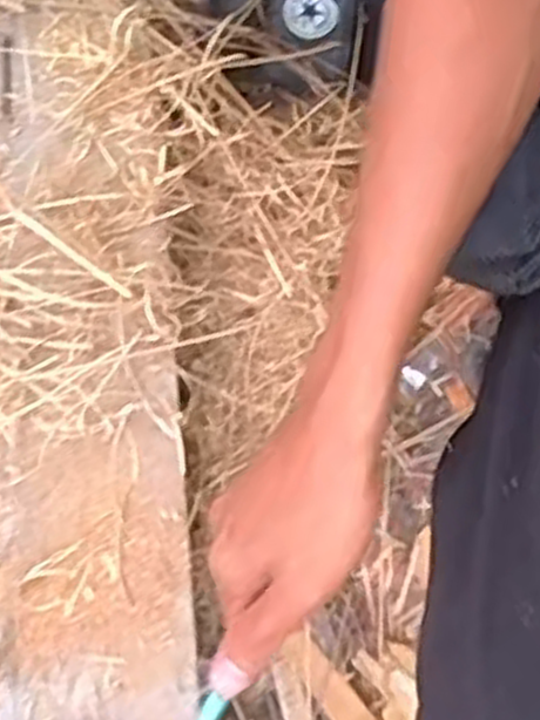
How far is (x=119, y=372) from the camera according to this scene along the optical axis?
0.565 metres

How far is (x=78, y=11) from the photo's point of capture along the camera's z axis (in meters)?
0.598

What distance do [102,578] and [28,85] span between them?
0.310 metres

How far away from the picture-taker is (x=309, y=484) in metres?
0.409

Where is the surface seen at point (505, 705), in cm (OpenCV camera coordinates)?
(9.4, 13.5, 41.3)

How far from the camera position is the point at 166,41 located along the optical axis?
1.999ft

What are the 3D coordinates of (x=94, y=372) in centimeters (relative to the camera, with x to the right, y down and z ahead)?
(-10.4, 0.6, 56.2)

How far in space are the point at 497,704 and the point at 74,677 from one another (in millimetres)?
249

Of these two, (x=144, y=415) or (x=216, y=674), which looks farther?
(x=144, y=415)

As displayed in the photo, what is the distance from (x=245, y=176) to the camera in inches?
25.81

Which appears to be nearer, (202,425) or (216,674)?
(216,674)

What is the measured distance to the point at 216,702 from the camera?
0.431 meters

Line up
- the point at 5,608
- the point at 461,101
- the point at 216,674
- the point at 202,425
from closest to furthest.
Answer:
the point at 461,101
the point at 216,674
the point at 5,608
the point at 202,425

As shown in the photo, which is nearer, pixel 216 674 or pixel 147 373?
pixel 216 674

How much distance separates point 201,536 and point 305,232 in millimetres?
215

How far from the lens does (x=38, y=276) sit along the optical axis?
55.3 centimetres

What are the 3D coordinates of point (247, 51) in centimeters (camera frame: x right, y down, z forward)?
(-1.6, -21.5, 62.7)

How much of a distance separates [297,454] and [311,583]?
0.051 metres

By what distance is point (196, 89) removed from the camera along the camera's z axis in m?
0.610

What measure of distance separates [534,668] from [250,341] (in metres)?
0.282

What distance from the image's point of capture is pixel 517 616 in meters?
0.422

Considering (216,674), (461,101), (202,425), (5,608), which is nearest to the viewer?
(461,101)

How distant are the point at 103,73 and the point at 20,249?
0.412 feet
